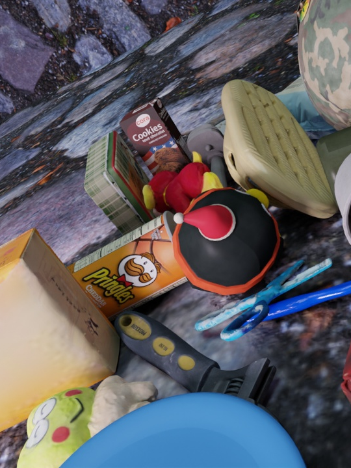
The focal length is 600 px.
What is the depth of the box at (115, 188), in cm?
80.8
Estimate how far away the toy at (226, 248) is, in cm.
52.6
